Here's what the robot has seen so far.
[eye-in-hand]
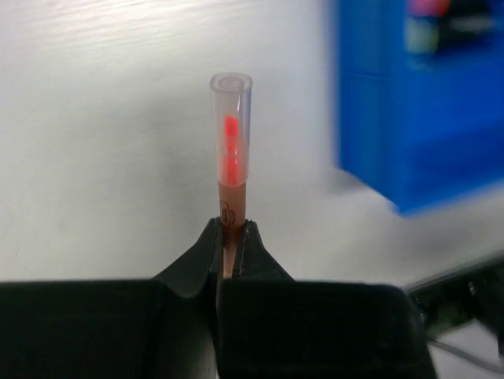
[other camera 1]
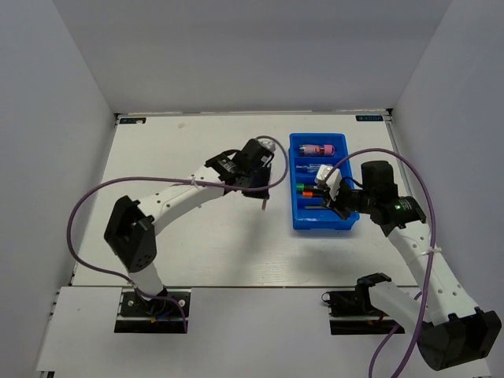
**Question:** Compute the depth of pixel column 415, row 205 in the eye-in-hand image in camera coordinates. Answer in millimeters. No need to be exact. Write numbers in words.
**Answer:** Two hundred twelve millimetres.

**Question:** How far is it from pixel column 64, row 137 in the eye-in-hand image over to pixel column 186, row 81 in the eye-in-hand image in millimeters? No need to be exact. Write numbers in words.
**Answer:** Ninety-four millimetres.

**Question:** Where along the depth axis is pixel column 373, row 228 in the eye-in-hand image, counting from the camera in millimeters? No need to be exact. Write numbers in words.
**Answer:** Three hundred twenty-four millimetres.

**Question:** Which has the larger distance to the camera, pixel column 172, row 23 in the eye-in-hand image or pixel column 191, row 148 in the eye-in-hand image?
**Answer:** Pixel column 191, row 148 in the eye-in-hand image.

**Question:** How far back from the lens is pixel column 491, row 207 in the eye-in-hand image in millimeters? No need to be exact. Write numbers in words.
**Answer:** Three hundred fifty-five millimetres.

